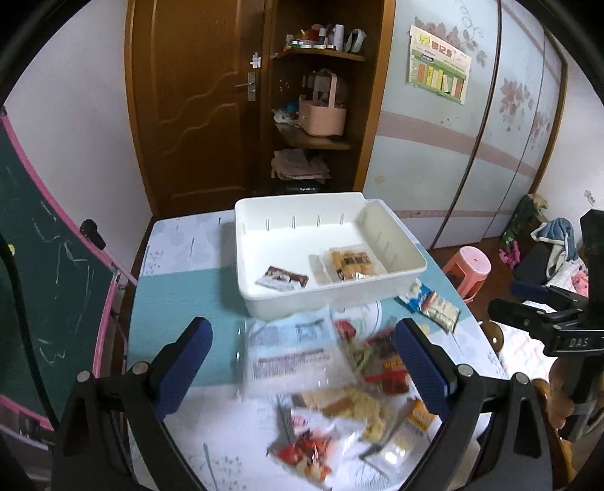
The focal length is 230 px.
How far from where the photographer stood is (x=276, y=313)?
0.357 metres

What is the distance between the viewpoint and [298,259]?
1.551 ft

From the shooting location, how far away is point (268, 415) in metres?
0.259

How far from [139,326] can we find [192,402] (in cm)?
16.9

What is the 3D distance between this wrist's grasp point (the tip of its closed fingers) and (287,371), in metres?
0.175

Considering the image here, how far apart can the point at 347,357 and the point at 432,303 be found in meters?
0.226

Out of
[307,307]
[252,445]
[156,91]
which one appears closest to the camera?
[252,445]

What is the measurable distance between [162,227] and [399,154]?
1012mm

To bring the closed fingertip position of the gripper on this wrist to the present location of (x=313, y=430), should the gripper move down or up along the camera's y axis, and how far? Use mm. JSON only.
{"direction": "down", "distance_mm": 168}

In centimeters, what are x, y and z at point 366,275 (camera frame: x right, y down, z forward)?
(11.6, 3.4, 39.6)

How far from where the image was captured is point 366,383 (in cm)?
28.2

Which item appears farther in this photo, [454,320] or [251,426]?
[454,320]

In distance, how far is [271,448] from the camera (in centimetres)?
22.4

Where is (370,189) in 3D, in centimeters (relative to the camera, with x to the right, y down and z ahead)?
(34.0, -32.4, 106.5)

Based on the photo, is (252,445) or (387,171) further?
(387,171)

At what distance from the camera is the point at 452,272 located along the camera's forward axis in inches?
46.63

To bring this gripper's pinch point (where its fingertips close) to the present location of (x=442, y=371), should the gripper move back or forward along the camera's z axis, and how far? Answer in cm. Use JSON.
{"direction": "back", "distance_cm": 6.6}

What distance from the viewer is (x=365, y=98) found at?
74.9cm

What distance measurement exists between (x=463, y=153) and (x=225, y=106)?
4.707ft

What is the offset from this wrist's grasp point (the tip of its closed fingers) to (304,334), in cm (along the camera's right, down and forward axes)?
(0.6, 7.2, 17.4)

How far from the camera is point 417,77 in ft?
2.208

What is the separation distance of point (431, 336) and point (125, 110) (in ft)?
5.669

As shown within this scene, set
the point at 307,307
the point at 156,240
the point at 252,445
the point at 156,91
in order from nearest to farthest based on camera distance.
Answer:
the point at 252,445 → the point at 307,307 → the point at 156,240 → the point at 156,91

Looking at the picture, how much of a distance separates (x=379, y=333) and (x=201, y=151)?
147.4 centimetres

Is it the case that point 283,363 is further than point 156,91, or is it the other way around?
point 156,91

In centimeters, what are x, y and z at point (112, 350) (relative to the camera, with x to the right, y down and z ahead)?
(-90.0, 45.1, 76.9)

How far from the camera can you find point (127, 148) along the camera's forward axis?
1.013 m
